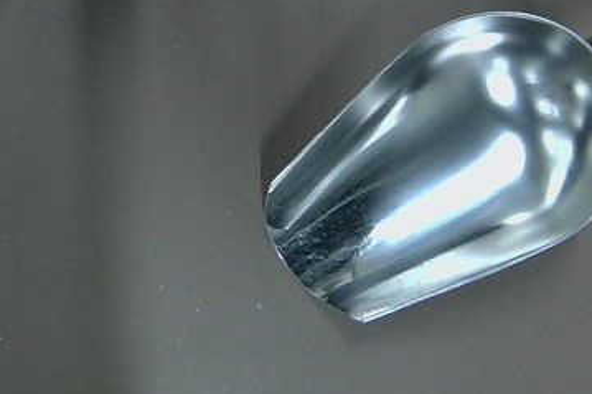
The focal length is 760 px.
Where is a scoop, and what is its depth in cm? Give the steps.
Position in the image: (444, 168)
Endpoints: (458, 18), (564, 240)
Apparent size = sqrt((564 - 458)^2 + (240 - 18)^2) = 246 px
True size ≈ 9.8 cm
Distance = focal length * true size / apparent size = 760 * 9.8 / 246 = 30.3 cm
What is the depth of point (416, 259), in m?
0.319
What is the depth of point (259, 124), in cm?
33.9
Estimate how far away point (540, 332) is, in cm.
33.5
